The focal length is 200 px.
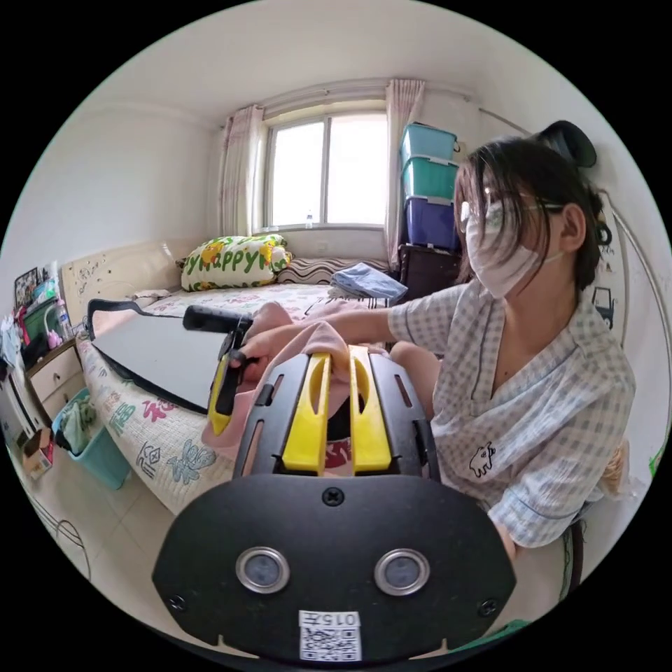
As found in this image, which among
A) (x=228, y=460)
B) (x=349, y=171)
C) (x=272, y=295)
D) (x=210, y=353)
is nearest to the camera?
(x=228, y=460)

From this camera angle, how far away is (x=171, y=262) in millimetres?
1677

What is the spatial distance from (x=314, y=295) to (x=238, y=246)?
1.011m

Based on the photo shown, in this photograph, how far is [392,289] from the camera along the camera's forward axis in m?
1.170

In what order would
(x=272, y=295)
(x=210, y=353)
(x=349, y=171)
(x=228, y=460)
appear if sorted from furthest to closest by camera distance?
(x=349, y=171) → (x=272, y=295) → (x=210, y=353) → (x=228, y=460)

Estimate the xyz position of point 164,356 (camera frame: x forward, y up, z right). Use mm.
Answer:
(495, -48, -571)

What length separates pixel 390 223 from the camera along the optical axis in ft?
5.160

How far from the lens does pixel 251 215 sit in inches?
76.68

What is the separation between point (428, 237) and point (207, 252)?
6.417 ft

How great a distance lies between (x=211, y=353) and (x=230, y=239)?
1700 millimetres

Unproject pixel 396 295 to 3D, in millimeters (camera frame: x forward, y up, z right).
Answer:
(1141, 280, 354)

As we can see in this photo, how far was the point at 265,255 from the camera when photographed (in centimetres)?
158.7

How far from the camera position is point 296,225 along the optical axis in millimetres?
2046

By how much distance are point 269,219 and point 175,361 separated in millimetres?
2365

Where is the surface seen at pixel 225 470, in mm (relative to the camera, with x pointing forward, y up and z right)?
(233, -198, -173)

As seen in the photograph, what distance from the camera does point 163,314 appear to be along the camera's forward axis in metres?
1.040

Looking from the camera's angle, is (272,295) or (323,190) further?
(323,190)

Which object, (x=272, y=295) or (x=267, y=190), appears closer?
(x=272, y=295)

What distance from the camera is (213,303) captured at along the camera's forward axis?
1.146 meters

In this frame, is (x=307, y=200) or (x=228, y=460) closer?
(x=228, y=460)

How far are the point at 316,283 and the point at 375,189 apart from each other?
4.241 ft

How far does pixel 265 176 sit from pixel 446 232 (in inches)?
91.39

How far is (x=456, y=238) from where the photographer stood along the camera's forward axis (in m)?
1.125
